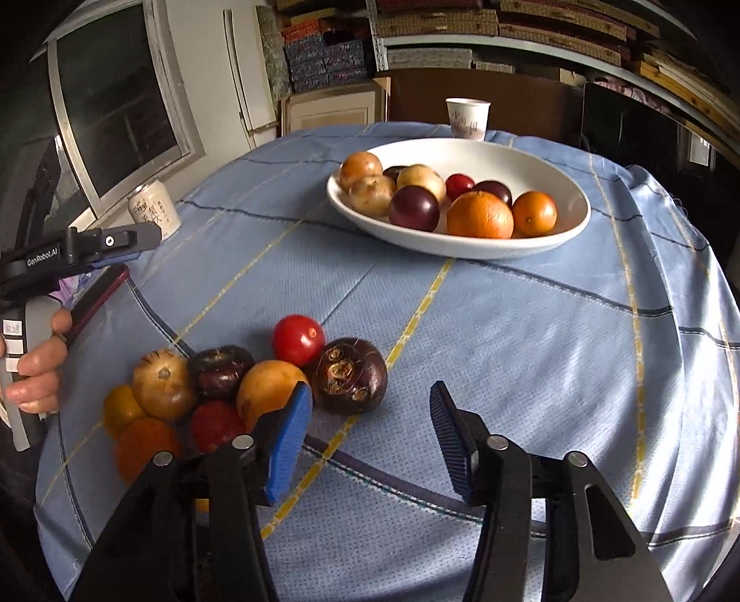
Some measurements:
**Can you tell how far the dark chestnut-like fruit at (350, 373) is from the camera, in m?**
~0.134 m

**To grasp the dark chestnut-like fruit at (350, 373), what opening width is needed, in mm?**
~38 mm

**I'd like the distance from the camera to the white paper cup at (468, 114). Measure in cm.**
~34.2 cm

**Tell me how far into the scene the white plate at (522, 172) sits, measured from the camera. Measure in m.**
~0.277 m

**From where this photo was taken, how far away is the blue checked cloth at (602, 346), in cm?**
~14.0 cm

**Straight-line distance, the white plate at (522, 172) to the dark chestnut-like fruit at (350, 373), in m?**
~0.312 m

